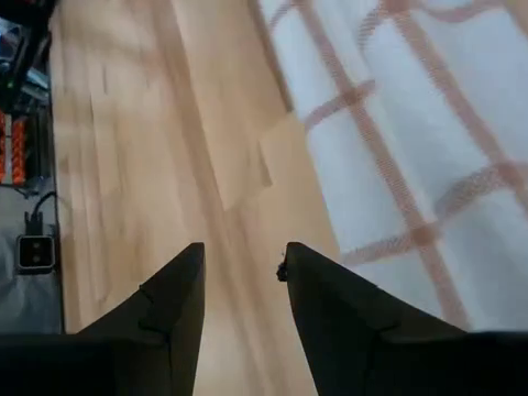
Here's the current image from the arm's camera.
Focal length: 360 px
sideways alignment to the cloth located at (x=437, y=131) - right 7.5 centimetres
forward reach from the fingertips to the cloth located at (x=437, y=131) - 4.0 centimetres
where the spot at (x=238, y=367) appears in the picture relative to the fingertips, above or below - below
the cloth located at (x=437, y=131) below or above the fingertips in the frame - above
